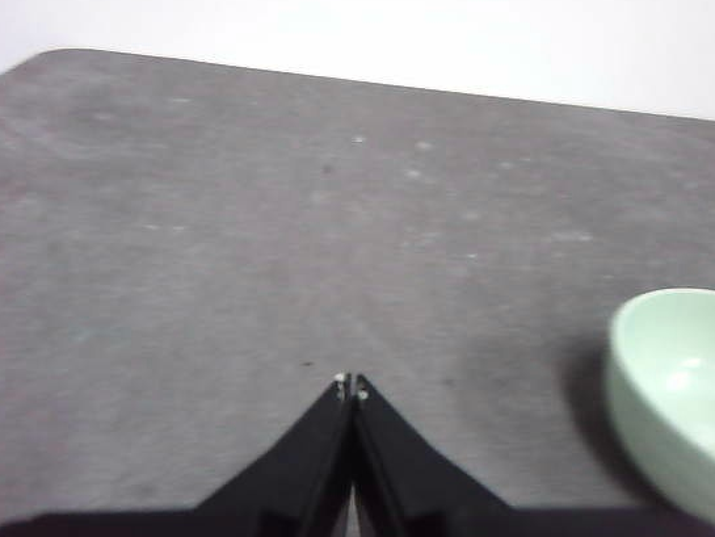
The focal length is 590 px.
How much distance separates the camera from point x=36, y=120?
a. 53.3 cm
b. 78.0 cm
a.
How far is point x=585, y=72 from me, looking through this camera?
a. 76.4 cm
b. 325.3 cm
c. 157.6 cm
a.
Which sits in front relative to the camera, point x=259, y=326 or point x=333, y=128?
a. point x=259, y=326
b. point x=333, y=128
a.
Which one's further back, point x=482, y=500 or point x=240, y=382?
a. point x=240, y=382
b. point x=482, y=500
a.
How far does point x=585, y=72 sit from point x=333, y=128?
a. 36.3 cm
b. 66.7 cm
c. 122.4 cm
a.
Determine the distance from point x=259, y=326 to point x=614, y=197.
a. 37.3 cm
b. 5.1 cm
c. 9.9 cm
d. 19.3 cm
a.
